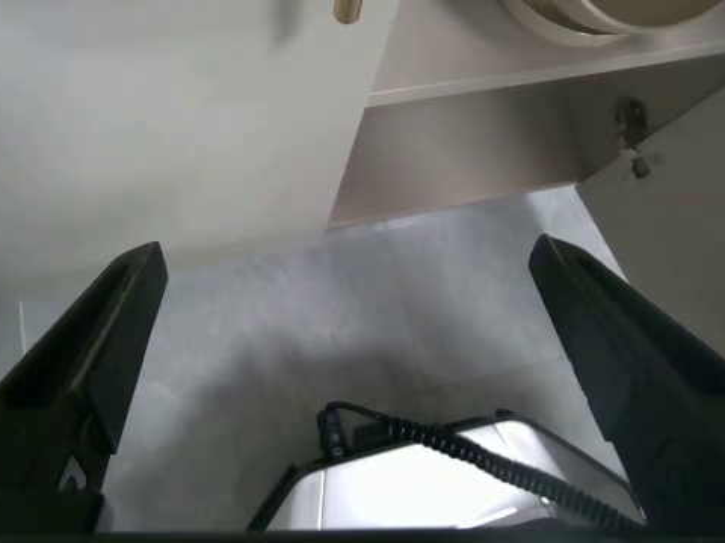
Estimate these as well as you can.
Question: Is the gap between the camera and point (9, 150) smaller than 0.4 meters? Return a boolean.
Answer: true

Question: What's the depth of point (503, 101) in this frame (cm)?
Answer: approximately 65.3 centimeters

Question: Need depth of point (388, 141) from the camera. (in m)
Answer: approximately 0.618 meters

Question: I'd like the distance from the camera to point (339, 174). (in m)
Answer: approximately 0.405 meters

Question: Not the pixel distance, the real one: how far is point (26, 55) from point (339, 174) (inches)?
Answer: approximately 9.7 inches

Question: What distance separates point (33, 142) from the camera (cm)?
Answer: approximately 25.3 centimeters

